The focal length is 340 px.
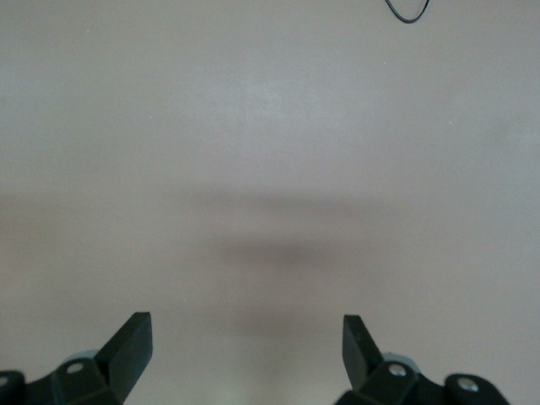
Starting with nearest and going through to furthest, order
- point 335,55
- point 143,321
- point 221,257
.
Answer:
point 143,321 → point 335,55 → point 221,257

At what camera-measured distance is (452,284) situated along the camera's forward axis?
607mm

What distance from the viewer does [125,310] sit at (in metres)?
0.666

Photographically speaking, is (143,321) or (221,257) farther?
(221,257)

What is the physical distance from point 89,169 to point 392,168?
51.0 centimetres

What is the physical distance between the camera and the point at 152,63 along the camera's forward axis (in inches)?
21.04

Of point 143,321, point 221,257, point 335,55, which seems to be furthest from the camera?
point 221,257

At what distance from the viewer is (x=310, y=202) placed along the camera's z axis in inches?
22.77

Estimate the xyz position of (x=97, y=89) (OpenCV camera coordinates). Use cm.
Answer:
(-28.6, -17.8, 54.3)

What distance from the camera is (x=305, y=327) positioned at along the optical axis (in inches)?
24.53

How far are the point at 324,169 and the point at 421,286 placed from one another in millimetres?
279

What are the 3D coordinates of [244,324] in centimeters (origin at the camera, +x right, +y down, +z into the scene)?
(-5.7, 23.0, 61.9)

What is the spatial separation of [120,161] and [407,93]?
0.487 meters

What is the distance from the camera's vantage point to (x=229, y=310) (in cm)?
61.4

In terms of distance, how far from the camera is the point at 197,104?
1.785ft

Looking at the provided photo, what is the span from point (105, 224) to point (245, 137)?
287 millimetres

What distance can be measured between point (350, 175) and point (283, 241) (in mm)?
164

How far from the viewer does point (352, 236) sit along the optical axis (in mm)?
591

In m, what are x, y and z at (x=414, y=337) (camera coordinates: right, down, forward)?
(0.259, 0.255, 0.626)

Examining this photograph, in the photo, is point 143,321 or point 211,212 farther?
point 211,212

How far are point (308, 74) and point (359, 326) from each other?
1.571ft

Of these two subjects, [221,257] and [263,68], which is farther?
[221,257]

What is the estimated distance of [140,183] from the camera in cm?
57.0
